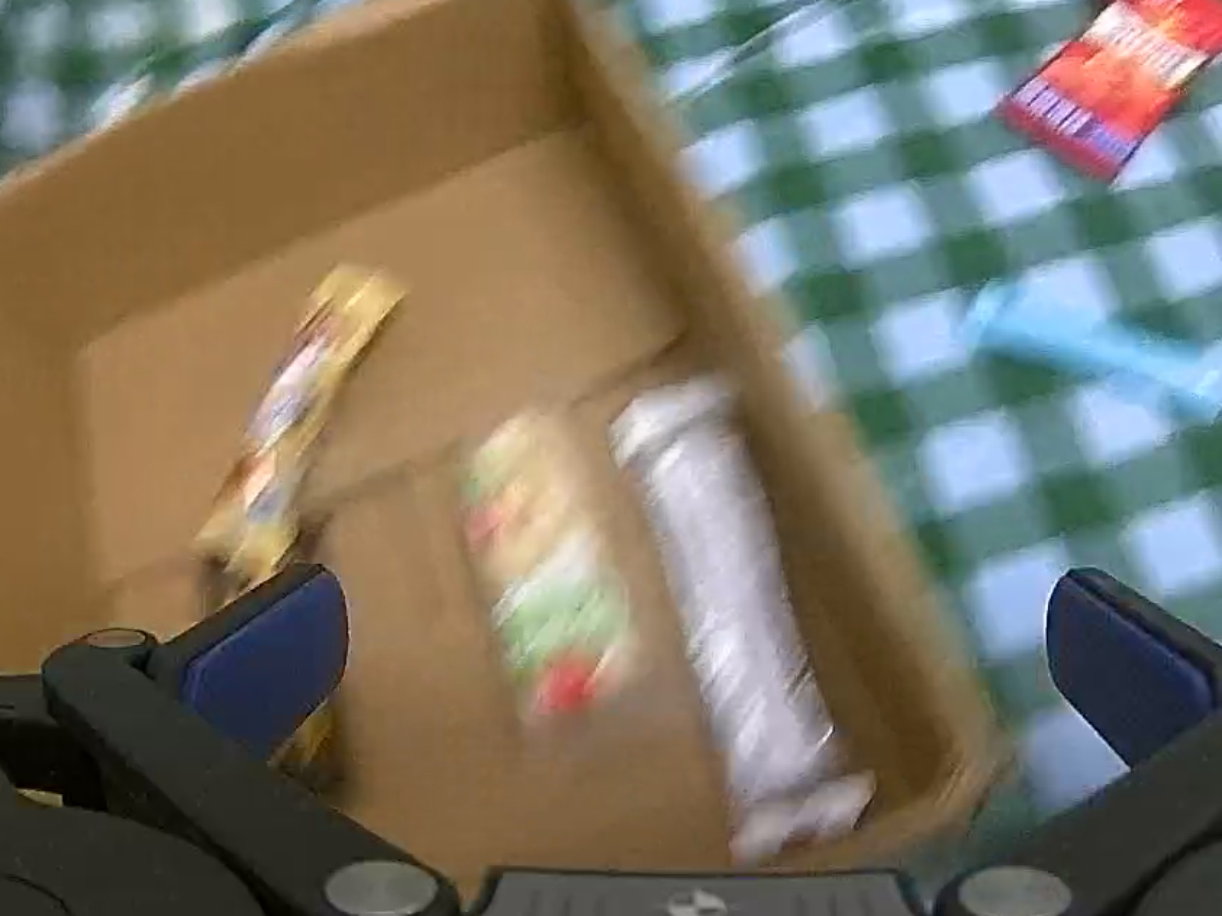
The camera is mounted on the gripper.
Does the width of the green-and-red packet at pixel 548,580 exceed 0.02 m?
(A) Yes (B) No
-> A
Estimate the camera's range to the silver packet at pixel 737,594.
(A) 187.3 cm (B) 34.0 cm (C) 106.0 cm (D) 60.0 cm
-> B
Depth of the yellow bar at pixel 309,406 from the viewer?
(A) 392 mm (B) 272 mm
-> A
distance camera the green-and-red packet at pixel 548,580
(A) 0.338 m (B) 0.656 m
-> A
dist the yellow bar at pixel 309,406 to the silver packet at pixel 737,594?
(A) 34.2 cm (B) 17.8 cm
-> B
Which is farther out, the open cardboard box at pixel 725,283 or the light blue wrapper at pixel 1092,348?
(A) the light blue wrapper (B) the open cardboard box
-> A
